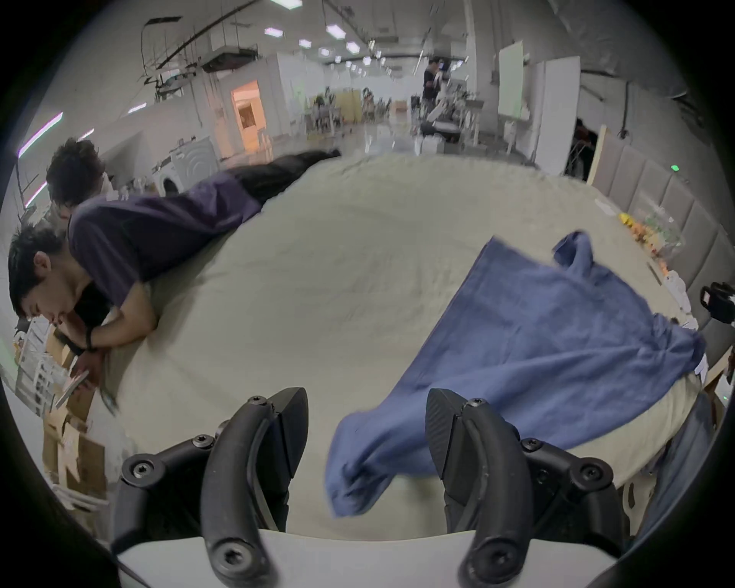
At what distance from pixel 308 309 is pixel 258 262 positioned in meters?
0.177

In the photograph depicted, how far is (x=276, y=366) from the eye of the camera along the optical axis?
0.245 metres

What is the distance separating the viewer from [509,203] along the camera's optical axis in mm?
482

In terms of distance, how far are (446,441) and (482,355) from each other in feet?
0.610

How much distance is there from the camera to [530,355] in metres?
0.218

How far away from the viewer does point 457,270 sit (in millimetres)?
327

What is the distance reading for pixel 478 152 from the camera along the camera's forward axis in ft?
8.853

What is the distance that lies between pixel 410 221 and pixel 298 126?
22.276 feet

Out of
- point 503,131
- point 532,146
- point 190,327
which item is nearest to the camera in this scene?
point 190,327

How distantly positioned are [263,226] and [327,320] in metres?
0.360

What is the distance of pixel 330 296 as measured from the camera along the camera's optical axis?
313mm

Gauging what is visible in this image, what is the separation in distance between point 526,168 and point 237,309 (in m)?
1.226

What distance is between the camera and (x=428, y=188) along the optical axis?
54.7 cm

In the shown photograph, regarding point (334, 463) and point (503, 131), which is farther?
point (503, 131)

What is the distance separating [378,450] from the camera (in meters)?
0.159

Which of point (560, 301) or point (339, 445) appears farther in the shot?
point (560, 301)

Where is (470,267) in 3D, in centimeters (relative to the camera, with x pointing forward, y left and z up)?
(32.9, -16.8, 4.6)

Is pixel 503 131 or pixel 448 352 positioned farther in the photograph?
pixel 503 131

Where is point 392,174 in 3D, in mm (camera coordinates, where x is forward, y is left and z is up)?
(644, -81, 395)

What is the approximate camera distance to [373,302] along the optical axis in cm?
30.0

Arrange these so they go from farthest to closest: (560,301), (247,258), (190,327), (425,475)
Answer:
(247,258) > (190,327) > (560,301) > (425,475)

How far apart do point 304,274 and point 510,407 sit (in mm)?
349

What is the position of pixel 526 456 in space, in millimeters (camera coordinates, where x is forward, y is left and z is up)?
(46, -53, -53)
